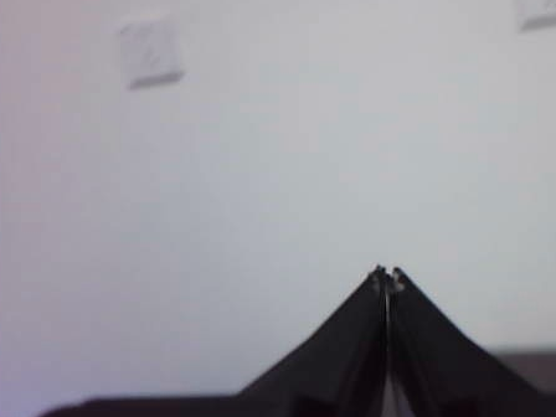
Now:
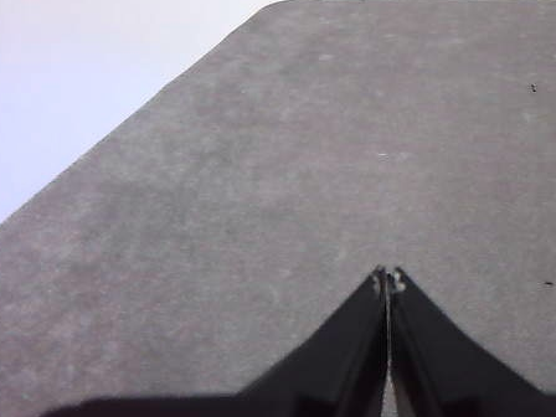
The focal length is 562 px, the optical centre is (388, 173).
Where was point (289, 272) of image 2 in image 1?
out of view
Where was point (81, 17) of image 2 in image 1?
hidden
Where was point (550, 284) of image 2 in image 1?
out of view
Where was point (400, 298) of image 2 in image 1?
on the gripper
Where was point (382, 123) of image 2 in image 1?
out of view
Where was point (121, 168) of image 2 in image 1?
out of view
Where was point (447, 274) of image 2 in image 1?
out of view
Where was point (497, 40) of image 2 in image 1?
out of view
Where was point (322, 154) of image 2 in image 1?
out of view
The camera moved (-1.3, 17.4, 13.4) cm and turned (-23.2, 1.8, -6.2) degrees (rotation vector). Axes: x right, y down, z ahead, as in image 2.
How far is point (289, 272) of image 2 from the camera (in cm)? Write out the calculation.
Match in image 1: out of view, so can't triangulate
Depth by eye ~ 31.5 cm
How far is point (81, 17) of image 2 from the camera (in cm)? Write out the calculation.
Match in image 1: hidden, so can't triangulate
Depth by eye ~ 80.0 cm
